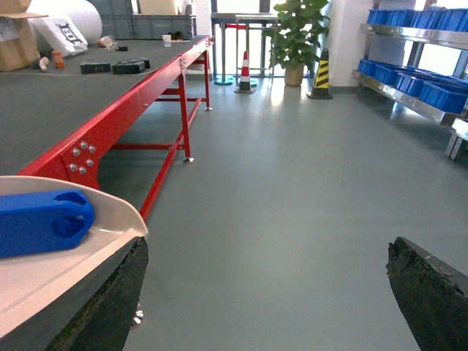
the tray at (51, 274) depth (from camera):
0.240 m
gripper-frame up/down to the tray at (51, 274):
0.116 m down
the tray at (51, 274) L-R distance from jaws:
0.165 m left
